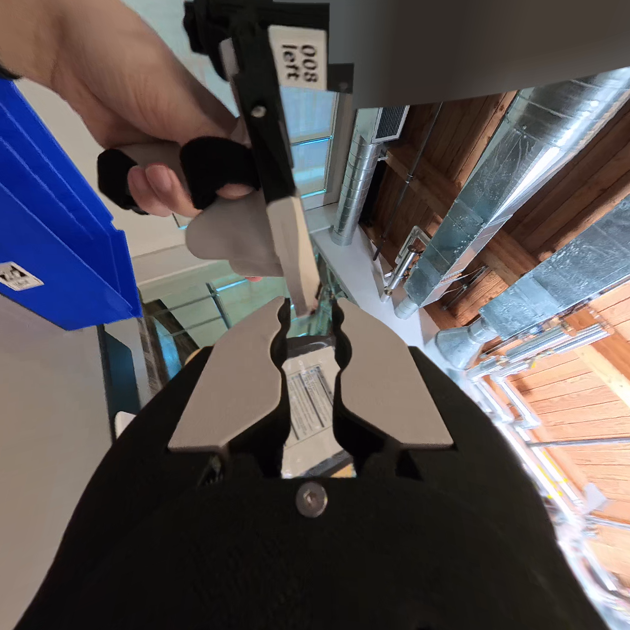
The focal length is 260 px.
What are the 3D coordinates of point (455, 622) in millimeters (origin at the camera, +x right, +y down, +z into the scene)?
(20, 43, 37)

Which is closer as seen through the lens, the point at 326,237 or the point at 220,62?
the point at 220,62

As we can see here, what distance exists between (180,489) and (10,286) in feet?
1.388

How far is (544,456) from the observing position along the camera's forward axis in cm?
247.2

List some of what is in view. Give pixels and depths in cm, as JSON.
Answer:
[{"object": "blue bin", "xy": [51, 239], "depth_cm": 27.5}]

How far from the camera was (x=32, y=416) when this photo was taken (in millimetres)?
296

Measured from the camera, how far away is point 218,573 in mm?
41

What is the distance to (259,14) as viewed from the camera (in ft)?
0.441

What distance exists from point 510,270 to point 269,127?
268.8 cm

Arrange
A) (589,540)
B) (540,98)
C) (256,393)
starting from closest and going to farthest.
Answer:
(256,393)
(540,98)
(589,540)

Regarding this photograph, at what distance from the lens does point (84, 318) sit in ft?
1.293

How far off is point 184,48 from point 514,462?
310.7 centimetres

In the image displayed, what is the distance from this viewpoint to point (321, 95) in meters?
2.785

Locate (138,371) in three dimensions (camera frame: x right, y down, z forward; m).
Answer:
(-0.398, 0.128, 0.595)

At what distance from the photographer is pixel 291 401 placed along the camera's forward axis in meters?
0.525

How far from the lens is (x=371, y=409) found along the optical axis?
7.2cm

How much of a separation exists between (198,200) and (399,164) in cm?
329.3

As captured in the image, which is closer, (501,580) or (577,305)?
(501,580)
